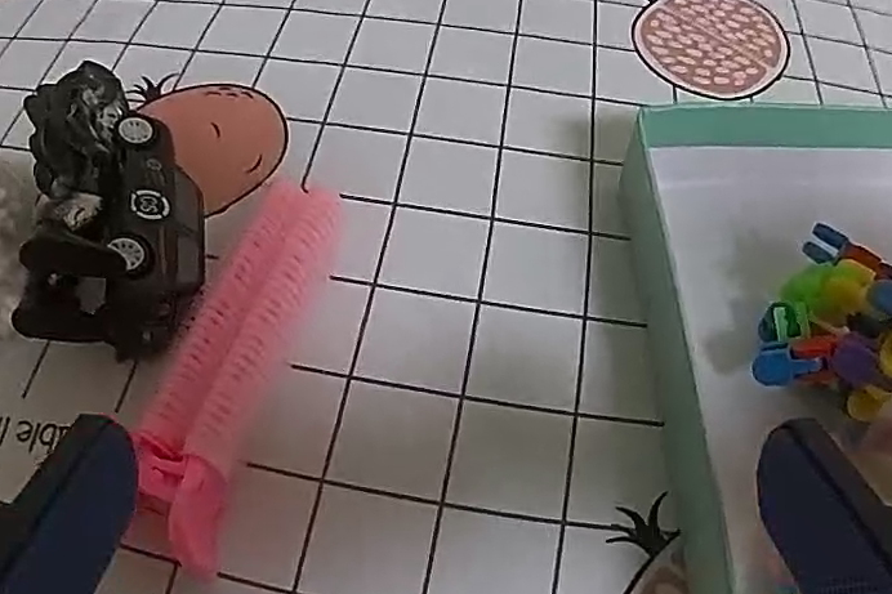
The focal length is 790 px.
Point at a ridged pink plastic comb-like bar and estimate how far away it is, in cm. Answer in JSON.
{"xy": [227, 357], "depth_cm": 18.1}
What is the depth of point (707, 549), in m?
0.152
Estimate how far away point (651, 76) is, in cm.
27.5
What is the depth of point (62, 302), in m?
0.180
